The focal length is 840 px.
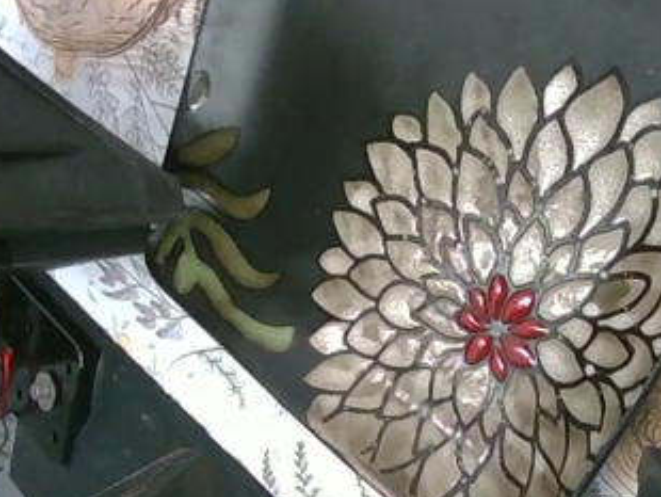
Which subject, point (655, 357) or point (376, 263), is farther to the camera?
point (376, 263)

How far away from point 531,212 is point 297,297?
3.59 inches

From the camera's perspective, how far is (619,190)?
0.661ft

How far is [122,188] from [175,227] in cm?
3.9

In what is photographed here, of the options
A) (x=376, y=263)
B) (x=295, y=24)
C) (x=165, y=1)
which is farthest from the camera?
(x=165, y=1)

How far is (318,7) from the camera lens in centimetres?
27.7

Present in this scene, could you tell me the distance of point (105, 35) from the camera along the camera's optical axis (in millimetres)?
386

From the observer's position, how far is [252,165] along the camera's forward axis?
0.297 metres

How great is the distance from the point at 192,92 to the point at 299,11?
0.164 feet

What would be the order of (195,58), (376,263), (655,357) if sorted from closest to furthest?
(655,357) < (376,263) < (195,58)

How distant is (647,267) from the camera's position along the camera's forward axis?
7.57 inches

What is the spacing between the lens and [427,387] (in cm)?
24.1

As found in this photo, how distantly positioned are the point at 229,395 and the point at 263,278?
0.209 feet

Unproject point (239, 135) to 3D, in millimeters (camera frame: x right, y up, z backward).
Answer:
(-30, 38, -299)

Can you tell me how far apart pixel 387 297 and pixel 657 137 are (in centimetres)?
9.5

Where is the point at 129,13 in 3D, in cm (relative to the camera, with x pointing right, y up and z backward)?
(-8.2, 9.5, -37.2)

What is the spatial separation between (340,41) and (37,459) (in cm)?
29.3

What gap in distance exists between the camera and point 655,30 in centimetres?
19.6

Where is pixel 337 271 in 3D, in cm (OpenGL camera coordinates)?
(0.3, -0.8, -27.0)

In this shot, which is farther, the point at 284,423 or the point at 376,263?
the point at 284,423

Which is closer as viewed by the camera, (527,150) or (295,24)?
(527,150)

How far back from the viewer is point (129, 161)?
277mm

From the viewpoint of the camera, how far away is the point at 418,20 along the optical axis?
0.250 m
